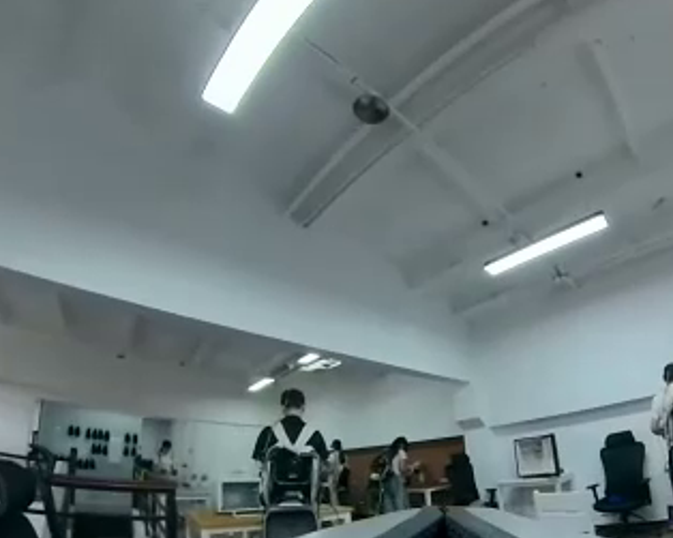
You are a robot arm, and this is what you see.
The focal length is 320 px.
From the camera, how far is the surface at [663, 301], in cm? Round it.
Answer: 220
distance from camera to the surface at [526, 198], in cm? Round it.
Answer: 267
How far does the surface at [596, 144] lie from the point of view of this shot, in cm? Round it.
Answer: 205
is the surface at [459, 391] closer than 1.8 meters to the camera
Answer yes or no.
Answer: No.
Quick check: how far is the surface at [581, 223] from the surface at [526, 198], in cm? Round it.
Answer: 72
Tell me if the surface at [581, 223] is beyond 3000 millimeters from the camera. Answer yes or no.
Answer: No.
